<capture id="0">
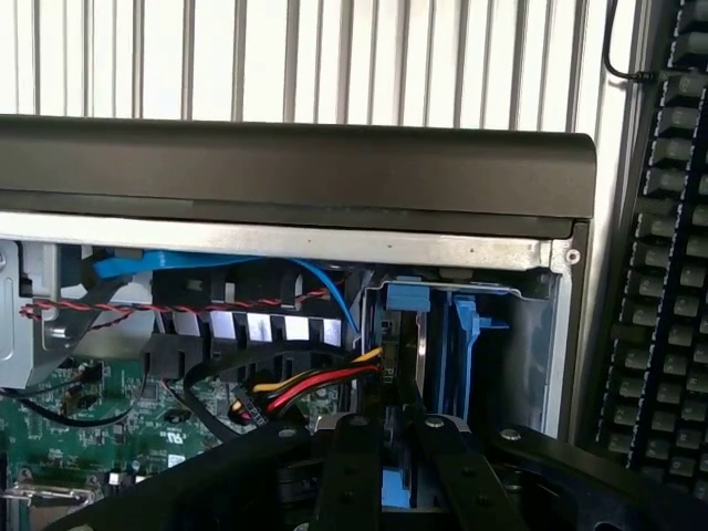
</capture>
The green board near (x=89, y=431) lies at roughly thirteen inches from the camera.
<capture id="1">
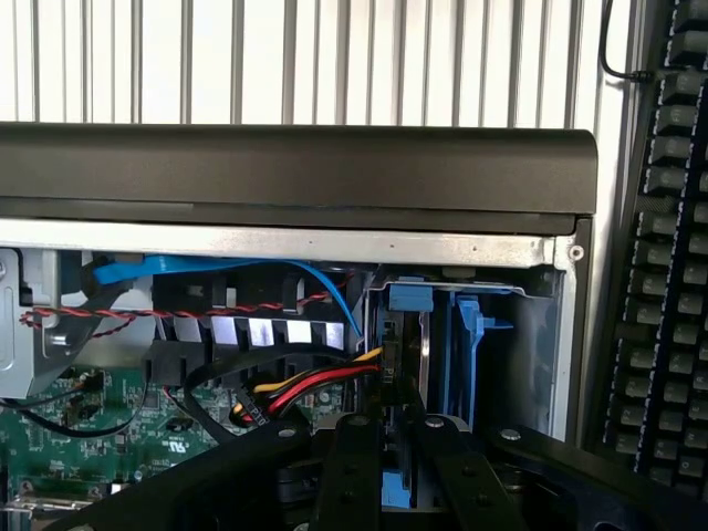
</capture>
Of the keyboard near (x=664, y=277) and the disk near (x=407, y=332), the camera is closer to the disk.
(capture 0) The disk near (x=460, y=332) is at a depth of eight inches.
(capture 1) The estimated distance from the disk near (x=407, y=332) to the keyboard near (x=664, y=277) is eight inches.
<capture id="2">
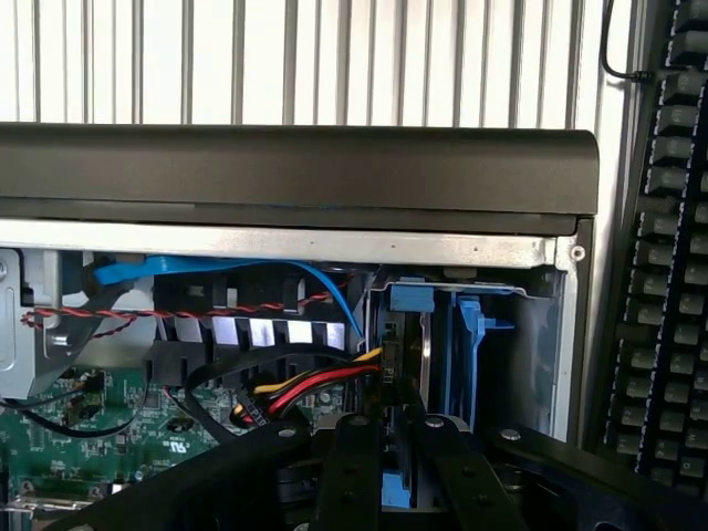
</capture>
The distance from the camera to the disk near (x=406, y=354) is seven inches.
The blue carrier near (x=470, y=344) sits seven inches from the camera.
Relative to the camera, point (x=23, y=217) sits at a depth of six inches.
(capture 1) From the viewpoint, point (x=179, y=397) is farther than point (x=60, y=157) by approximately six inches.
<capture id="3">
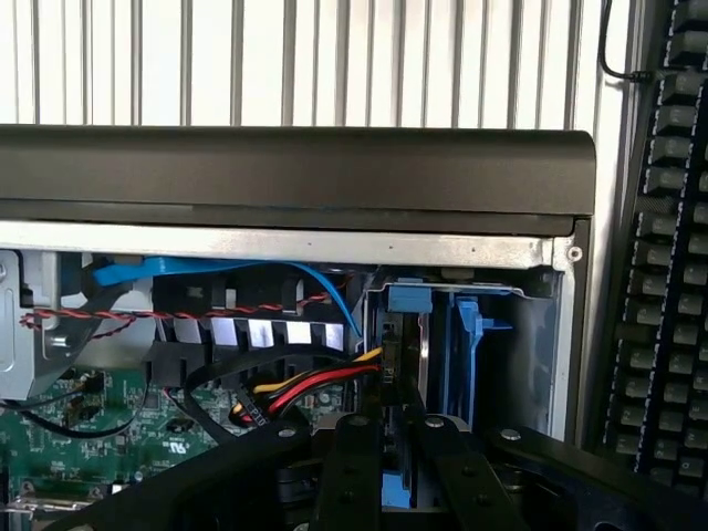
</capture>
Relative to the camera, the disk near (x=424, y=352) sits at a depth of seven inches.
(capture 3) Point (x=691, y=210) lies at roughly eleven inches from the camera.
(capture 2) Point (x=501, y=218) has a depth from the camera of six inches.
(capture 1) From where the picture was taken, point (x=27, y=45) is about thirteen inches away.
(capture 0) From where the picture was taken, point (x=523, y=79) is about twelve inches away.
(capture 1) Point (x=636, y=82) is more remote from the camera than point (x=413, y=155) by six inches.
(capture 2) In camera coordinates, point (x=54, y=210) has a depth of six inches.
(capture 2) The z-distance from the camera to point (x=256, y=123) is thirteen inches.
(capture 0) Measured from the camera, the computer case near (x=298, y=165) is six inches away.
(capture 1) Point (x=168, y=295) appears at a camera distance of nine inches.
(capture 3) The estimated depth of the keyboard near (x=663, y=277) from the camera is eleven inches.
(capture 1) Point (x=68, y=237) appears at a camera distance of six inches.
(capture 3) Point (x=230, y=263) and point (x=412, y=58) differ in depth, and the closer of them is point (x=230, y=263).
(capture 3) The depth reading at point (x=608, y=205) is twelve inches.
